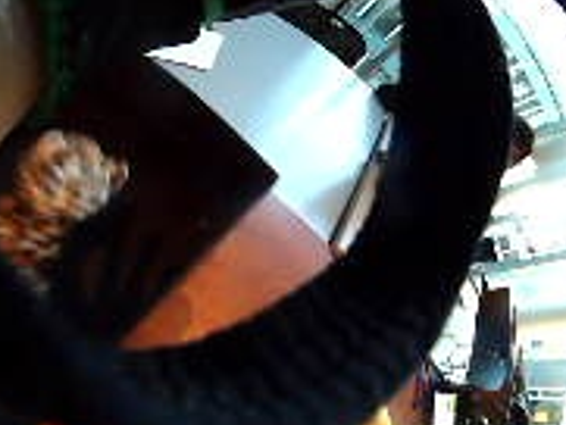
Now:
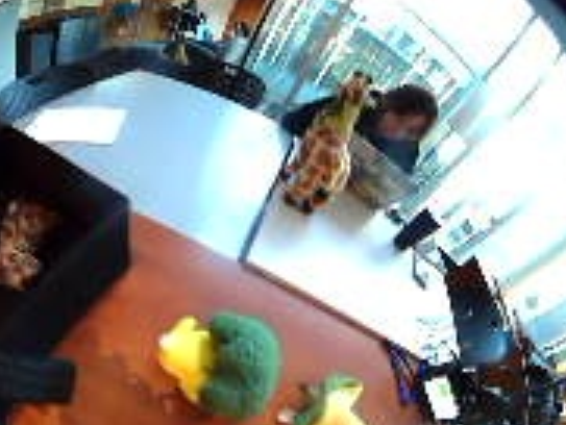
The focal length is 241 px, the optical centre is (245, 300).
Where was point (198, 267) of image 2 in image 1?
[291, 240]
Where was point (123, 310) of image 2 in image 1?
[217, 273]
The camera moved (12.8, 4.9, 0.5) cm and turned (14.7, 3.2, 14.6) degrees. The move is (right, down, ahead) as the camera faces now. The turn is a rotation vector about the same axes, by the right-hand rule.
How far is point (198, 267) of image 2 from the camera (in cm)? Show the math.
Same point in image 1: (291, 240)
Lens distortion: small
Without the rotation = (291, 240) rotated by (-14.7, -3.2, -14.6) degrees = (268, 295)
Shift in x = 268 - 198 = 70 px
Pixels from centre = 268 - 245 = 23 px
Depth = (focal length * move right - pixels from centre * move ahead) / shift = (241 * 12.8 - 23 * 0.5) / 70 = (3084.8 - 11.5) / 70 = 3073.3 / 70 = 43.9 cm
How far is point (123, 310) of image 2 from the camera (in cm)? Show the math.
Same point in image 1: (217, 273)
Lens distortion: too large to triangulate
Depth by eye ≈ 34.5 cm
